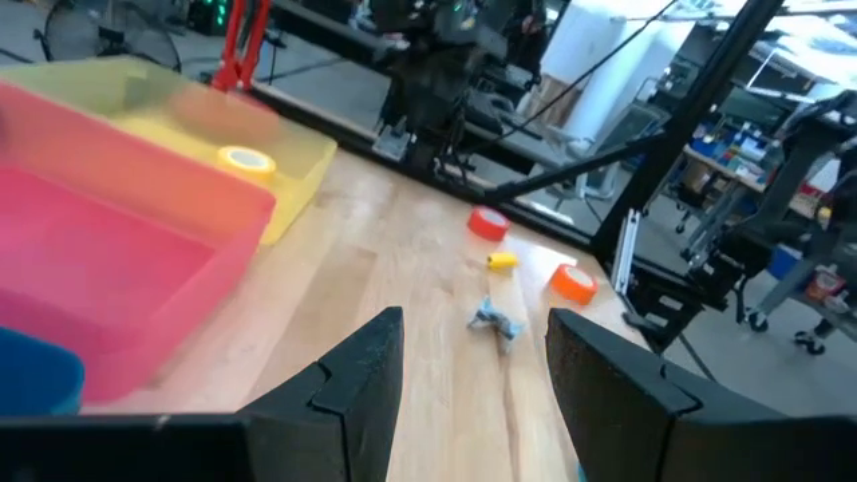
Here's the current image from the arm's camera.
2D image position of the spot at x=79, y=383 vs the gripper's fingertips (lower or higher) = lower
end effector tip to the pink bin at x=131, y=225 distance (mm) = 362
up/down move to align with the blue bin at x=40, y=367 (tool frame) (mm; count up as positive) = -55
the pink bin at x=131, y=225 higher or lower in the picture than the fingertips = higher
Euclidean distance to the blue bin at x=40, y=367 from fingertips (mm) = 192
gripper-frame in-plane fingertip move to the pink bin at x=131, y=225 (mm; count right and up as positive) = (-261, -51)
